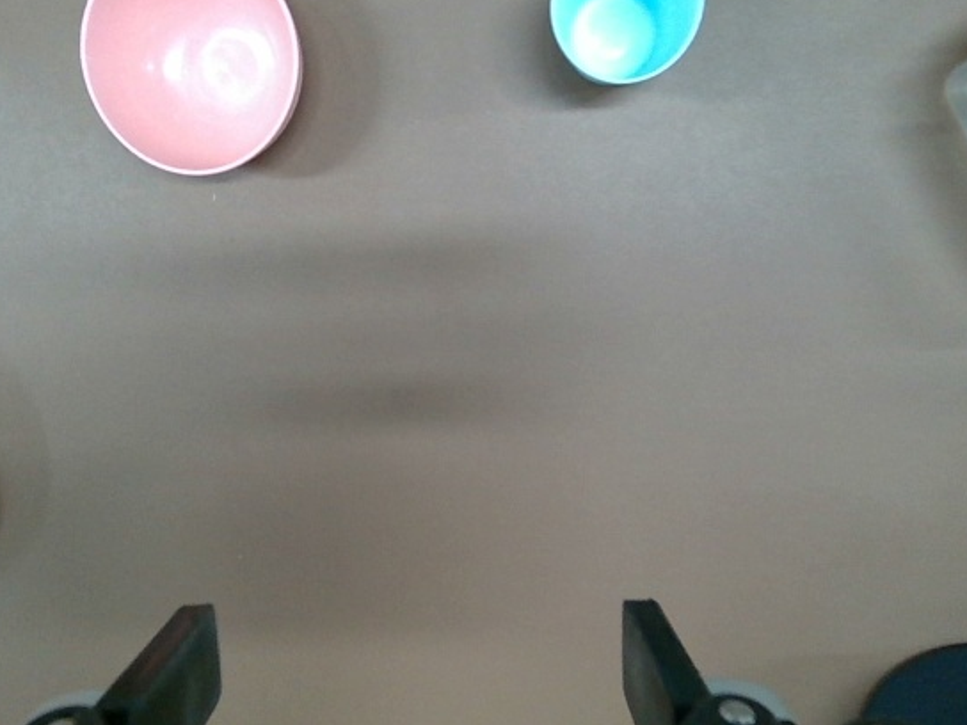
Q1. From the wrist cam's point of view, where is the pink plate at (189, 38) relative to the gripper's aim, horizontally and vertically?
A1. Left by 16.7cm, up by 23.4cm.

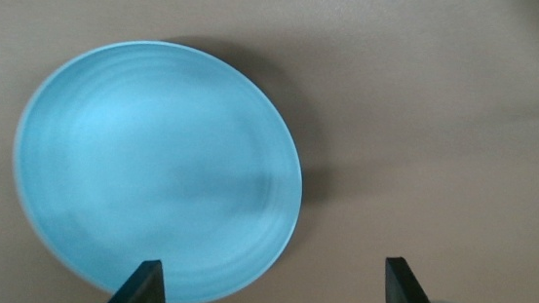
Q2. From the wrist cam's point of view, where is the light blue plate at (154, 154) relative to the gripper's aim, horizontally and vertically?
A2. Left by 9.6cm, up by 2.5cm.

